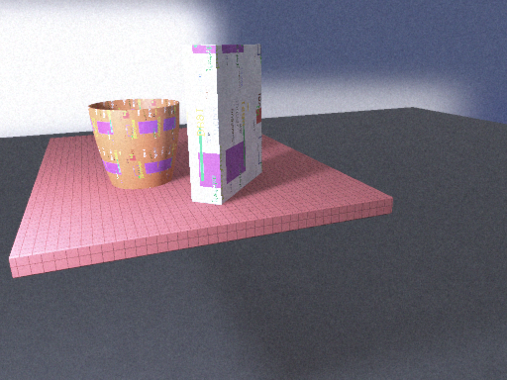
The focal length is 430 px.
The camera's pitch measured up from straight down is 71°.
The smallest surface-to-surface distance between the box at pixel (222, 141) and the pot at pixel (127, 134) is 6.7 centimetres.
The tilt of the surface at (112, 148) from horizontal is 80°.
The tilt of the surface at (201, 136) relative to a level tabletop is 90°.
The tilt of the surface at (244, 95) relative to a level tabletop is 90°.
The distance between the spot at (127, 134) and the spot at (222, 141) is 16.7 centimetres.
